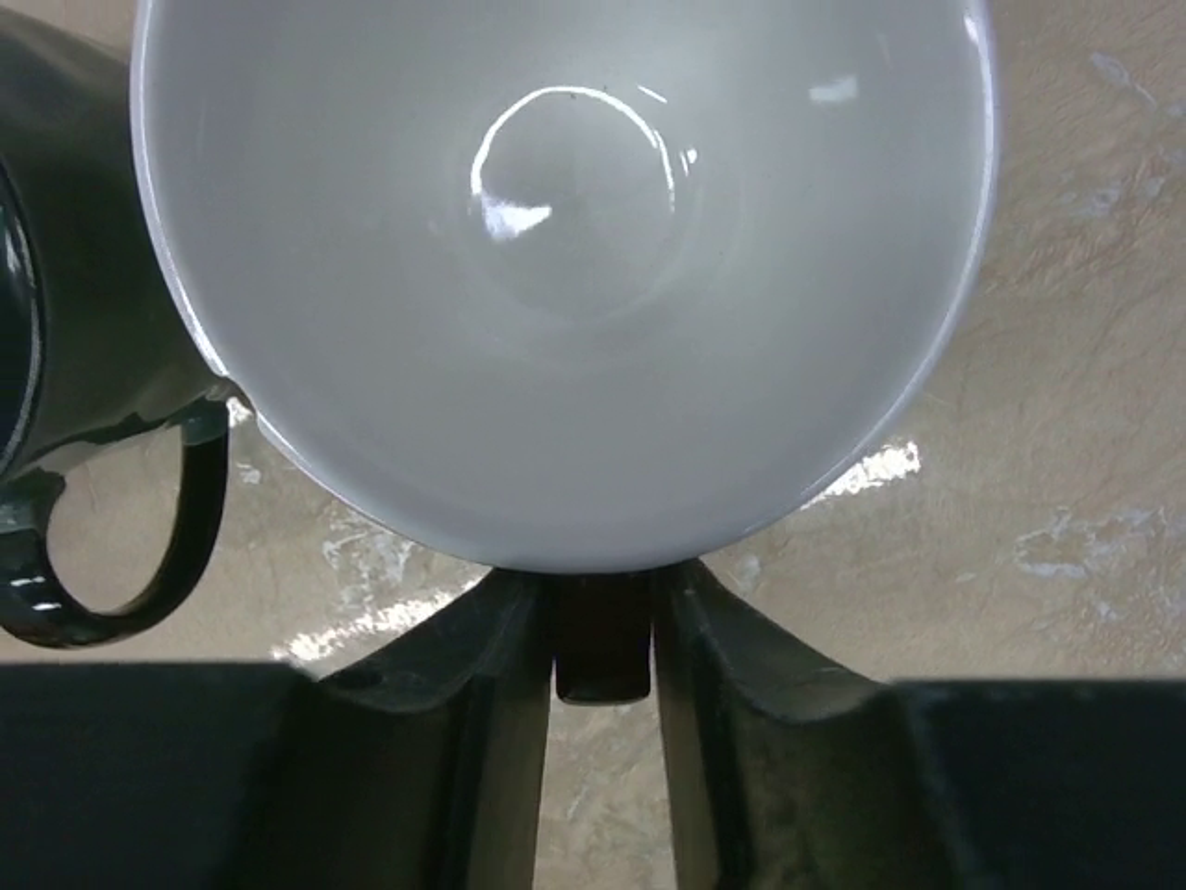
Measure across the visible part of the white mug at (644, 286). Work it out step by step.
Real size ≈ 11.0 cm
Edges: (171, 286), (971, 286)
Size in pixels = 971 - 171 = 800 px
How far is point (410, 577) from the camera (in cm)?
20.9
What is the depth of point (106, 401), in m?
0.12
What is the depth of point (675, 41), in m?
0.12
